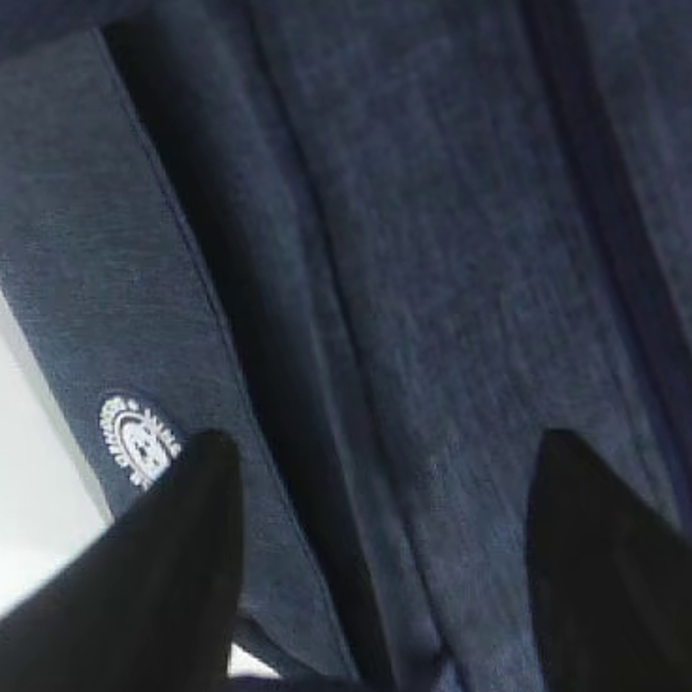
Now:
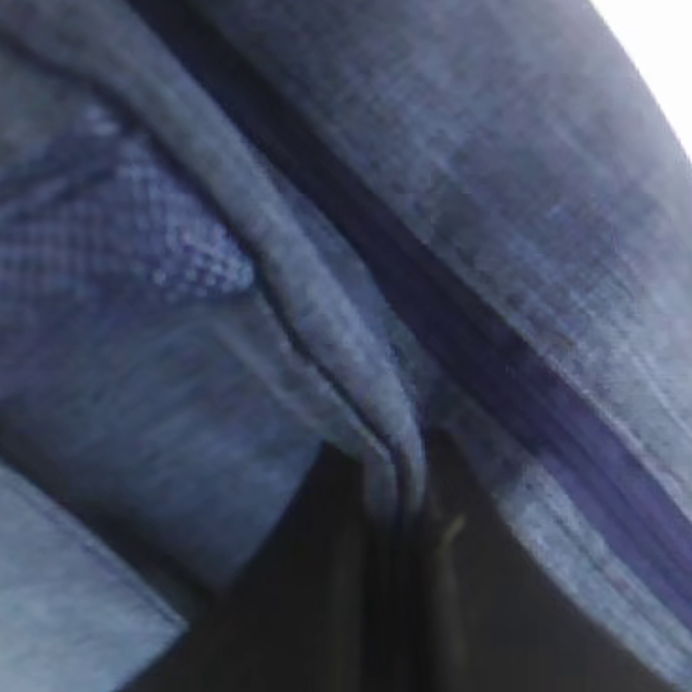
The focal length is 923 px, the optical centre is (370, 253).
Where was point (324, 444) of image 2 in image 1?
moved
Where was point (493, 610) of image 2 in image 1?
on the gripper
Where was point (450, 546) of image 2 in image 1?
on the gripper
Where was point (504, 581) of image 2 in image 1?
on the gripper
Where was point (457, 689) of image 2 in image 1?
on the gripper
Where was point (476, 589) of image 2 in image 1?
on the gripper
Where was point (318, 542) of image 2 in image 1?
on the gripper
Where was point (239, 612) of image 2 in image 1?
on the gripper
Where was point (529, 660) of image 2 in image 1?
on the gripper
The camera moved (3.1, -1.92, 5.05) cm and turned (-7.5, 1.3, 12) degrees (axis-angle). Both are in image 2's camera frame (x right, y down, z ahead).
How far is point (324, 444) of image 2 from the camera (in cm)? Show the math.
Same point in image 1: it moved, so can't triangulate
Depth ≈ 10.9 cm
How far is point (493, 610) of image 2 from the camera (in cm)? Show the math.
Same point in image 1: it moves with the camera, so can't triangulate
Depth ≈ 7.8 cm
